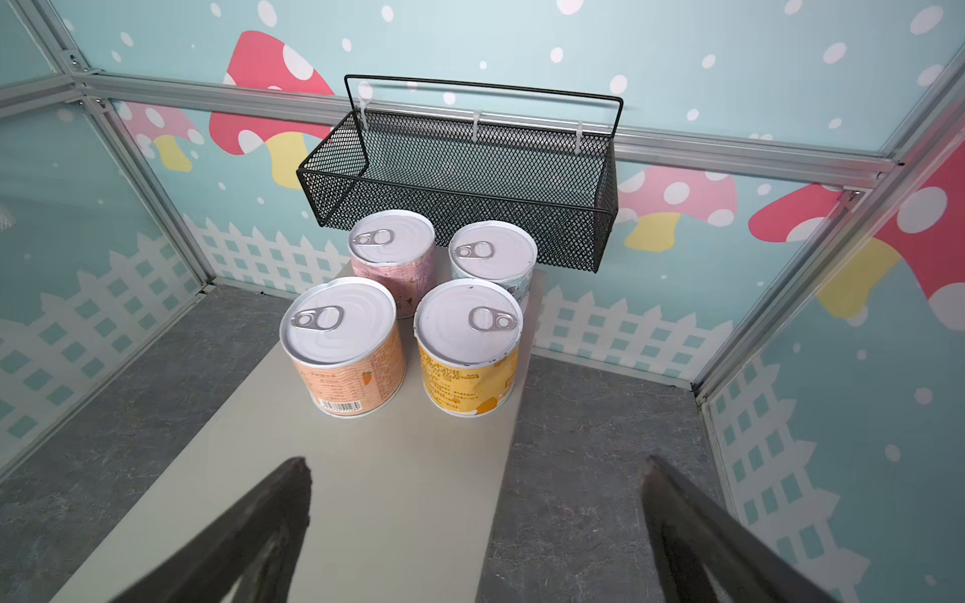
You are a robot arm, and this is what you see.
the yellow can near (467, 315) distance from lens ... 239 millimetres
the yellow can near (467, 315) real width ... 63 millimetres
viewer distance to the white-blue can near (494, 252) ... 285 millimetres
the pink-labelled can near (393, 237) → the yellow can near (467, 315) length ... 105 millimetres
